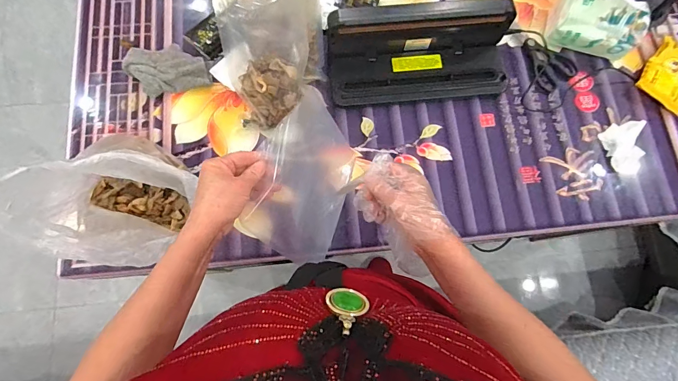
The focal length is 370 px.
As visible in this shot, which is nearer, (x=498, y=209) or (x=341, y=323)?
(x=341, y=323)

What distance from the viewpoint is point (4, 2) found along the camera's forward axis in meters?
1.518

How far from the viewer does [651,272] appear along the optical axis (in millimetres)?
1223

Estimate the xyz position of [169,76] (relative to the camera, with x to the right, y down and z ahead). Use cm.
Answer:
(-33.4, -22.4, 71.0)

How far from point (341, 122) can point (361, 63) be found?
0.415 feet

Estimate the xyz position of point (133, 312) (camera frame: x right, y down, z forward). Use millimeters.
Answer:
(-208, 124, 372)

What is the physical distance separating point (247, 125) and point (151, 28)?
31.1 centimetres

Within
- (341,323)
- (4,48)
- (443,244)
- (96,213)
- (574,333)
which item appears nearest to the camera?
(341,323)

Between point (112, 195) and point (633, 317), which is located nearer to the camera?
point (112, 195)

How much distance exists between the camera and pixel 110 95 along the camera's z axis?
72.7 centimetres

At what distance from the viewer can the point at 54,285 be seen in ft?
4.204

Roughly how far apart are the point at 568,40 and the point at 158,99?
0.827 metres

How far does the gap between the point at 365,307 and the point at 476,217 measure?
0.461 m

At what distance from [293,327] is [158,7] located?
0.789 m

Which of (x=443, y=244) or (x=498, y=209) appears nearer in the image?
(x=443, y=244)

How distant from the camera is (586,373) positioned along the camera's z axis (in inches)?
14.30

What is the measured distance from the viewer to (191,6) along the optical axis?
0.757m

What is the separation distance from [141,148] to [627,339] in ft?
3.925

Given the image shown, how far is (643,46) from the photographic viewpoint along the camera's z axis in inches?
29.51

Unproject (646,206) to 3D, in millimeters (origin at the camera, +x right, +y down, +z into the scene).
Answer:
(572, 29, 697)

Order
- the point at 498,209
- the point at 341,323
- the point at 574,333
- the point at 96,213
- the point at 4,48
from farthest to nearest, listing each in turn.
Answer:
1. the point at 4,48
2. the point at 574,333
3. the point at 498,209
4. the point at 96,213
5. the point at 341,323

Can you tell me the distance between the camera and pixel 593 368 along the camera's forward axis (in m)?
0.912

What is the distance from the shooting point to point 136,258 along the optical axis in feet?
1.550
